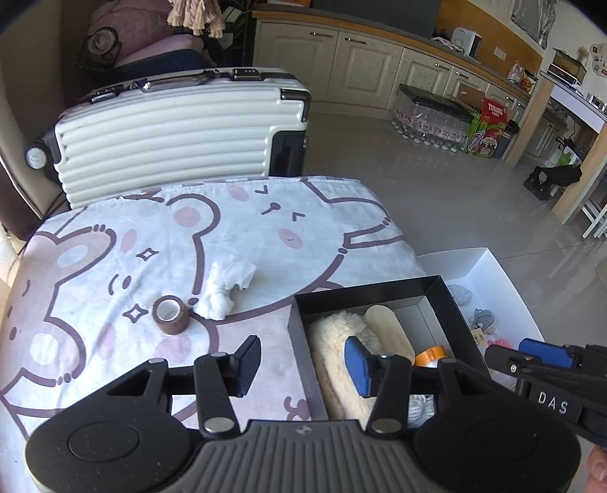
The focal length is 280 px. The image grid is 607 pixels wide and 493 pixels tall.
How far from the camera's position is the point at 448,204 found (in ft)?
3.014

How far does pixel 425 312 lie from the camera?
0.378 metres

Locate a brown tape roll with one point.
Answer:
(172, 314)

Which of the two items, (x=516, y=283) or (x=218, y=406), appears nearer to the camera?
(x=218, y=406)

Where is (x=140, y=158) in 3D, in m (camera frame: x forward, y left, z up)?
(0.408, 0.288, 0.211)

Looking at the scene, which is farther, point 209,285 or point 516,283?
point 516,283

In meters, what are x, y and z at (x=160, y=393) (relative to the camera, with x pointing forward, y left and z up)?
(0.072, 0.043, -0.035)

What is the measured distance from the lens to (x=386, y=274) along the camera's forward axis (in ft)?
1.387

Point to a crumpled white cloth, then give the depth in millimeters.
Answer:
(227, 288), 331 millimeters

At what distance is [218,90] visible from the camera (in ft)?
1.227

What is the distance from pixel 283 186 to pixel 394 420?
1.625 feet

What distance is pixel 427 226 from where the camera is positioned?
0.808m

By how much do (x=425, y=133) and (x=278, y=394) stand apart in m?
1.376

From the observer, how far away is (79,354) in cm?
27.2

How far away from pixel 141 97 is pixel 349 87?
114.4 cm

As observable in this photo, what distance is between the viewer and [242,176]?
1.688ft

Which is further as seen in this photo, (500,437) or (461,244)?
(461,244)

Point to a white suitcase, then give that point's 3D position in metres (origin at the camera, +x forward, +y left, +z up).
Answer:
[170, 137], at (0.399, 0.225, 0.239)

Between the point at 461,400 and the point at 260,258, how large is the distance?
1.196 feet

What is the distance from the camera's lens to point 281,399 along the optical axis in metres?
0.291
